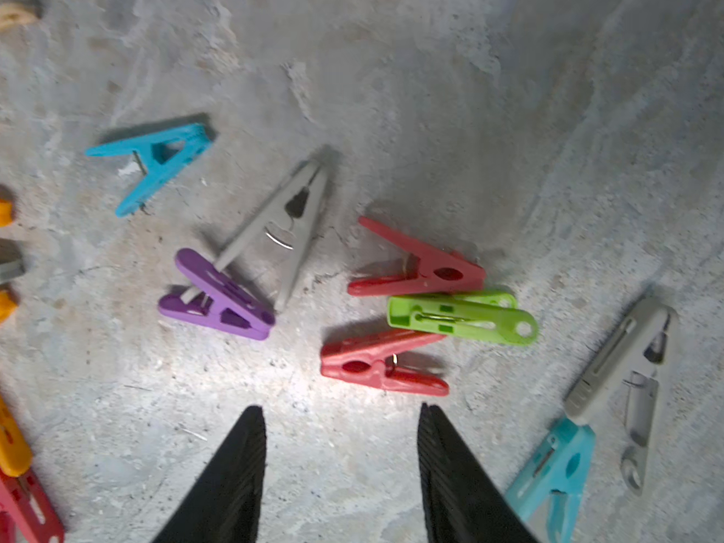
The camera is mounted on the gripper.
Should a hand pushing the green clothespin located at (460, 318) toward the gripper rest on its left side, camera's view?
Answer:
no
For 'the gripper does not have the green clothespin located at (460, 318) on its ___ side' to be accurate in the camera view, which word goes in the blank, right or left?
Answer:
left
